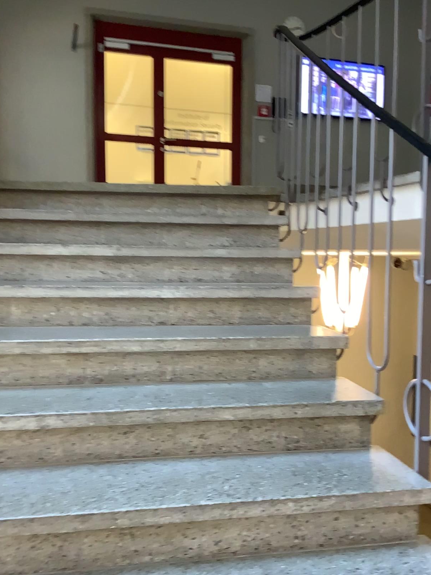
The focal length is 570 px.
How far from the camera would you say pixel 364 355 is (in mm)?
1977

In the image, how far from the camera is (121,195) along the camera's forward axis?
10.3 feet

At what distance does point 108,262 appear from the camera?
2536 mm

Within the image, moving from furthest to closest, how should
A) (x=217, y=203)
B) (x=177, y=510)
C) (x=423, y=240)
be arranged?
(x=217, y=203), (x=423, y=240), (x=177, y=510)

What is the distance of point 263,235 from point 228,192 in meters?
0.51

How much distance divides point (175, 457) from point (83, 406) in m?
0.32

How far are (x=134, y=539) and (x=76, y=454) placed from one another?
35 cm

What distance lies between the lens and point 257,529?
1.48 meters

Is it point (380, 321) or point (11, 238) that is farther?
point (11, 238)

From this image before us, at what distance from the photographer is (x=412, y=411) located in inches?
66.6

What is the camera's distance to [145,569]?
1.42 m

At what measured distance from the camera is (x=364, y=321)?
2019 millimetres

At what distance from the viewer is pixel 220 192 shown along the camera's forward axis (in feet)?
10.6

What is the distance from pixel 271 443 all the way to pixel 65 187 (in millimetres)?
2051

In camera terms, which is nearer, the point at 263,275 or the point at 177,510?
the point at 177,510

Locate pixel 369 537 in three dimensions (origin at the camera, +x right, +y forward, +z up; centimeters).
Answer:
(42, 154, -68)

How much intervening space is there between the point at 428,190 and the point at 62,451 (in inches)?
52.1

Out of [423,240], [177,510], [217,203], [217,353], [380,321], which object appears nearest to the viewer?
[177,510]

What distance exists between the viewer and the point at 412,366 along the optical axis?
1715 mm

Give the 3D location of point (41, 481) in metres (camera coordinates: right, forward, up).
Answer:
(-0.46, 1.51, -0.52)

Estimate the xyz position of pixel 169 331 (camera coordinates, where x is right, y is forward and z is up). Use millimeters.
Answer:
(-171, 2125, -165)

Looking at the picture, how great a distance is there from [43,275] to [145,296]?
47 centimetres

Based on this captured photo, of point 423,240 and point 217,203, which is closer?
point 423,240
